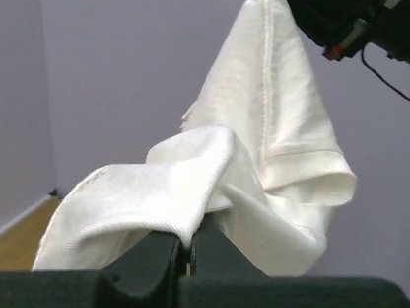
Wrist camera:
Q1. If I'm looking through this camera, how far away is the cloth at 274,142?
A1. 25.2 cm

Q2. Measured from the camera, is the spot at 174,225 farther than the spot at 247,108? Write 1 for yes and 0 for no.
A2. 0

Q3. Need the closer of the spot at 157,242 and the spot at 123,54 to the camera.
A3. The spot at 157,242

Q4. Now determine: the spot at 164,9 or the spot at 313,33, which is farther from the camera?
A4. The spot at 164,9

Q5. Could you tell me how far apart the spot at 247,108 and the cloth at 274,142 really are?
A5. 3.1 cm

Q6. the depth at the spot at 98,52?
A6. 85.1 cm

